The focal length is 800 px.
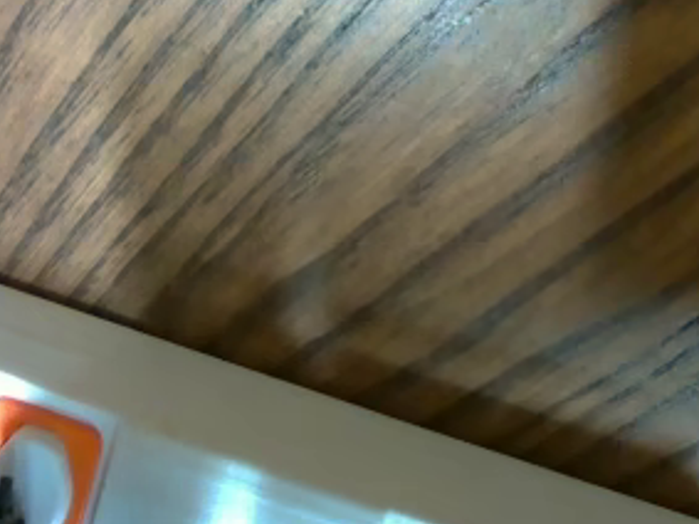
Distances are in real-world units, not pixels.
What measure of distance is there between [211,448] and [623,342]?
0.176 ft

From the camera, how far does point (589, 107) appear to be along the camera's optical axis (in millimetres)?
89

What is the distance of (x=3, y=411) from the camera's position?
0.106 m

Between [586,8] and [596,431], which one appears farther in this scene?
[596,431]

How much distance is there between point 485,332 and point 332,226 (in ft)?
0.081

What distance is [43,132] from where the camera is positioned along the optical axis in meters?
0.109

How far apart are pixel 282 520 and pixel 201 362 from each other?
2.5cm

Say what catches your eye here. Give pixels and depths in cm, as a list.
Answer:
- red switches (33, 468): 10.4 cm

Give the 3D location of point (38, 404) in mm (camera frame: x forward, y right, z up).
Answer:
(105, -39, -18)

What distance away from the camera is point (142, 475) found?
103 millimetres

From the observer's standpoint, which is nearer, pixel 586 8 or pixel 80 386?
pixel 586 8

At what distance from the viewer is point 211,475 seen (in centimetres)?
10.1

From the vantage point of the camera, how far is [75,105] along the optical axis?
0.106 m

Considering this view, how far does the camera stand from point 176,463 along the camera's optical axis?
0.102 meters

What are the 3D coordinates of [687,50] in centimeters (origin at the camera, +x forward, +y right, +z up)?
(8.4, 3.7, 2.3)

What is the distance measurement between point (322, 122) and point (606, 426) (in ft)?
0.183

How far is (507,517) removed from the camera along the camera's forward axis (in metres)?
0.101
